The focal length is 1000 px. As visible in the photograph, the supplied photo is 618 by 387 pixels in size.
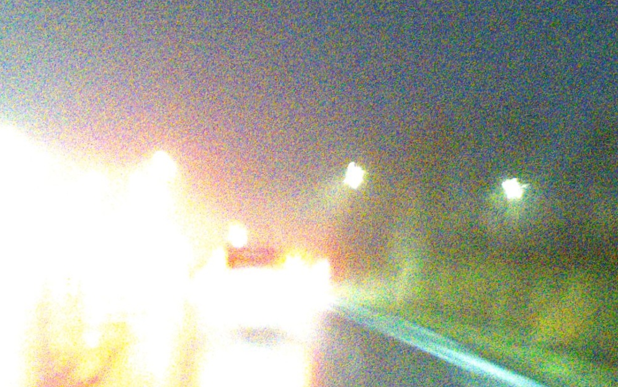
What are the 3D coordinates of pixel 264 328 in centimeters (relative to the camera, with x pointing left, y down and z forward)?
(69, 200, 1552)

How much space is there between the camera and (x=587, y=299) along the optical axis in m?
19.5

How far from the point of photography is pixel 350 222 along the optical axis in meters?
41.9

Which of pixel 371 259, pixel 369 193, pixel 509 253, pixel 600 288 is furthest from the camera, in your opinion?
pixel 369 193

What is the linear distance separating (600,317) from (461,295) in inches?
305

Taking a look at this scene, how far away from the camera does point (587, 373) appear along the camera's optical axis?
12.1 meters

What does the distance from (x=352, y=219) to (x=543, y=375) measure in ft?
99.3

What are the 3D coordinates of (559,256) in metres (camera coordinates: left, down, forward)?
(-5.18, 1.24, 20.61)

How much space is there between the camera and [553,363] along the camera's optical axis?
13024 millimetres

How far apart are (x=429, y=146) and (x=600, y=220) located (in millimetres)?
11107

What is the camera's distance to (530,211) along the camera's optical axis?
74.1 ft

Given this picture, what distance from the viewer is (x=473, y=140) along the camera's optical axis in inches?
1231

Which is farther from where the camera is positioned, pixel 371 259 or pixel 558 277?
pixel 371 259

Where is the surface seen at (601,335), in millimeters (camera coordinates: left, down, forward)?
(-5470, 2526, 18559)

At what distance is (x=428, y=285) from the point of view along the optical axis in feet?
95.5

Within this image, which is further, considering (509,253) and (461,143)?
(461,143)

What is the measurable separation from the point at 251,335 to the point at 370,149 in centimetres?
2744

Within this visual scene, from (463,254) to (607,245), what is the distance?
26.3ft

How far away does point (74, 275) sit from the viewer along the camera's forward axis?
213 feet

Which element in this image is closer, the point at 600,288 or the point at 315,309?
the point at 315,309

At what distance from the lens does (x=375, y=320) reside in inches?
771

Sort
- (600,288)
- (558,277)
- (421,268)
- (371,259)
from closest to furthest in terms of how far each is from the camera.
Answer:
1. (600,288)
2. (558,277)
3. (421,268)
4. (371,259)

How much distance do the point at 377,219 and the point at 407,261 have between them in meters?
9.84
